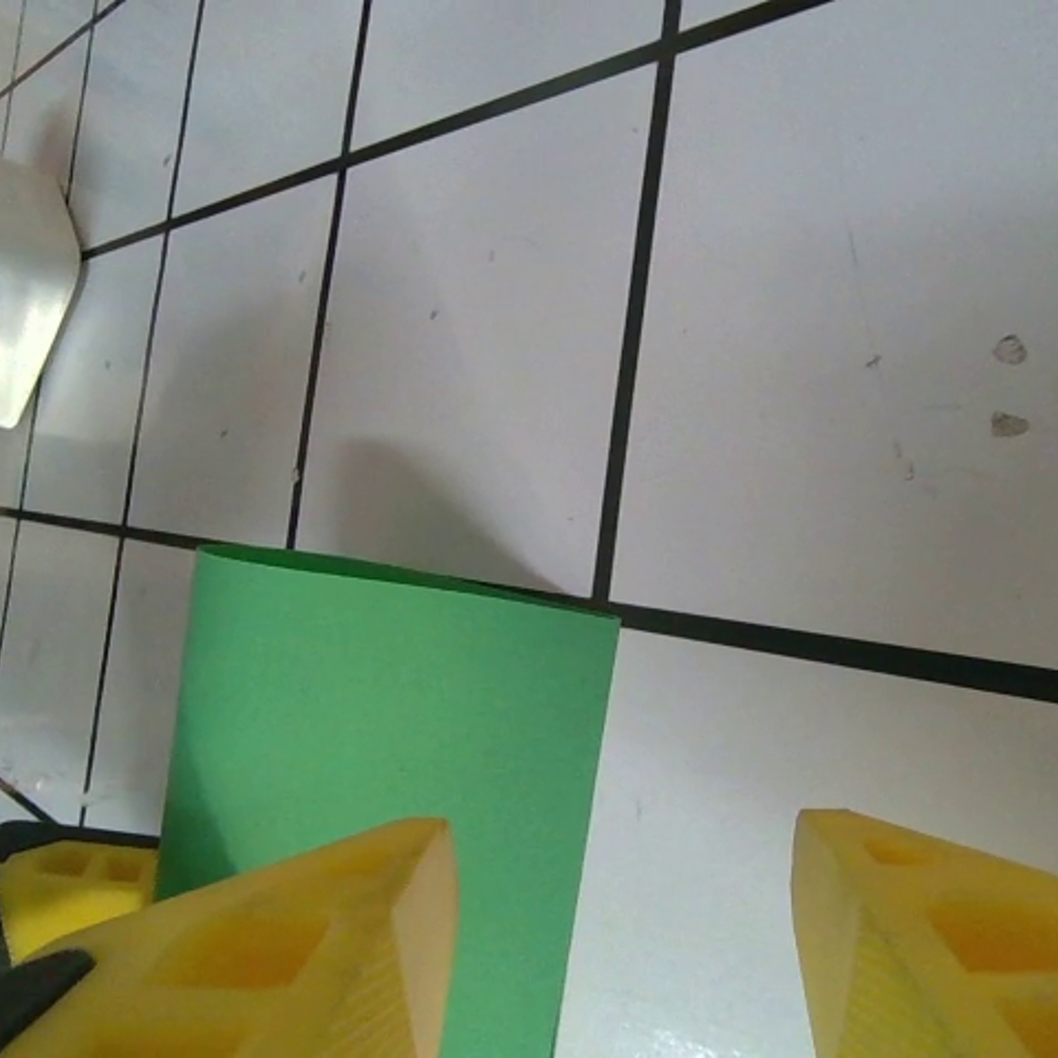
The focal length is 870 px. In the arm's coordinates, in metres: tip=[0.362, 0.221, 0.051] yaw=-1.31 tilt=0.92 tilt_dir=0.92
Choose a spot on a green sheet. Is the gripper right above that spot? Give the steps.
Green sheet: at (360, 695)
Where the gripper would land: (792, 825)
Offset right in the image ≈ -0.067 m
Offset up in the image ≈ 0.021 m
Image right, in the arm's axes = (cos(yaw), sin(yaw)) = (cos(-1.31), sin(-1.31)) = (0.258, -0.966)
Image up, in the arm's axes = (-sin(yaw), cos(yaw)) = (0.966, 0.258)
Move = offset right × image right + offset up × image up = -0.067 × (0.258, -0.966) + 0.021 × (0.966, 0.258) = (0.003, 0.070) m
Target = tip + move = (0.362, 0.221) + (0.003, 0.070) = (0.365, 0.291) m
Distance to move = √(0.003² + 0.070²) = 0.070 m
Lined up (within 0.02 m)? 0.070 ≥ 0.02, so no
